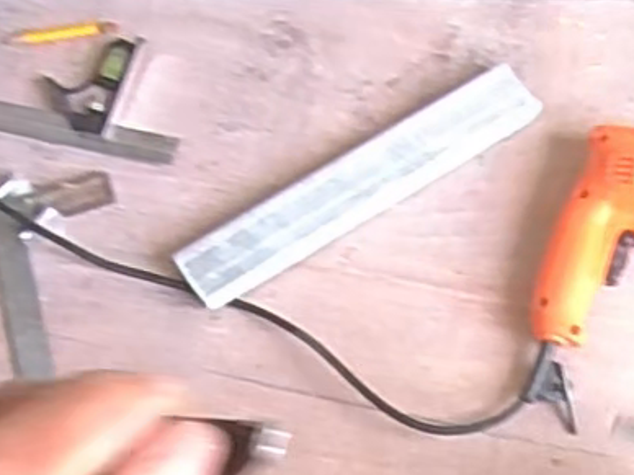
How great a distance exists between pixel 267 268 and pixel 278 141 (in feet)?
0.397

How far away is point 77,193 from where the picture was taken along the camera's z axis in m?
0.788

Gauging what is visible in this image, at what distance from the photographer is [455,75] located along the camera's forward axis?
80.2 cm

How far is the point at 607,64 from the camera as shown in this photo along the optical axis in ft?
2.588

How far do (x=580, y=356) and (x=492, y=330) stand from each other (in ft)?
0.227

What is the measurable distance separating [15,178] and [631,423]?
20.80 inches

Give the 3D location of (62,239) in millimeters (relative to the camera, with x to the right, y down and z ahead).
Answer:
(-199, 3, 774)

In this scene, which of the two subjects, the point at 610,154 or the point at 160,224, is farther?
the point at 160,224

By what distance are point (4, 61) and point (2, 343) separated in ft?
0.825

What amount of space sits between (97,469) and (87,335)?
594mm

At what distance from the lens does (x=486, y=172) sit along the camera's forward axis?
767 millimetres

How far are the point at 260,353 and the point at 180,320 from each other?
69 mm

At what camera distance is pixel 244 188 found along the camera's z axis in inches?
31.09

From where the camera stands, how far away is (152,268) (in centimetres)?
76.5

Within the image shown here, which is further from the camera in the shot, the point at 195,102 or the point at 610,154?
the point at 195,102

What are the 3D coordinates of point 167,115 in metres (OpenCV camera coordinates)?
(-0.122, -0.100, 0.811)

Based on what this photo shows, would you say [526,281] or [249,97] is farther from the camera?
[249,97]

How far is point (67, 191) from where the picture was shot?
78.9cm

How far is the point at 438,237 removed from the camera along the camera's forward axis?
0.744 metres

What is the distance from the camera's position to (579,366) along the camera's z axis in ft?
2.242

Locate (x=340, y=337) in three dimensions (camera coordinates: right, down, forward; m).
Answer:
(0.019, 0.077, 0.722)
